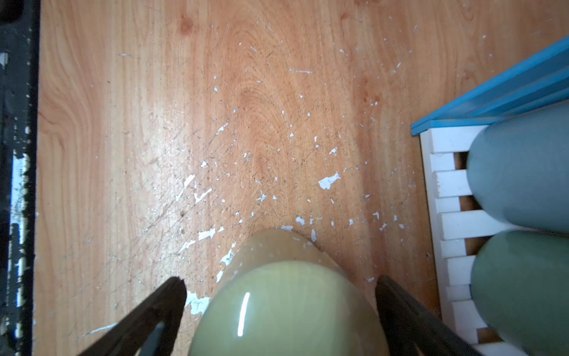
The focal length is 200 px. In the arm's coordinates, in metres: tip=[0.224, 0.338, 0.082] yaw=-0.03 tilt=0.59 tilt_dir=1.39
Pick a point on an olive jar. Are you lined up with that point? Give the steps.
Olive jar: pixel (286, 308)
Going straight down, the gripper lands at: (279, 287)
Gap right in the picture ≈ -0.001 m
Gap up in the picture ≈ 0.003 m
Picture right, in the arm's axes = (cos(yaw), sin(yaw)) = (cos(-0.03), sin(-0.03)) = (1.000, -0.030)
Picture up, in the arm's axes = (-sin(yaw), cos(yaw)) = (0.030, 1.000)
Move = gap right × picture right + gap up × picture up = -0.001 × (1.000, -0.030) + 0.003 × (0.030, 1.000) = (-0.001, 0.003) m
New position = tip + move = (0.224, 0.338) + (-0.001, 0.003) = (0.223, 0.341) m
Distance to move = √((-0.001)² + 0.003²) = 0.003 m
Lined up (within 0.02 m)? 0.003 < 0.02, so yes
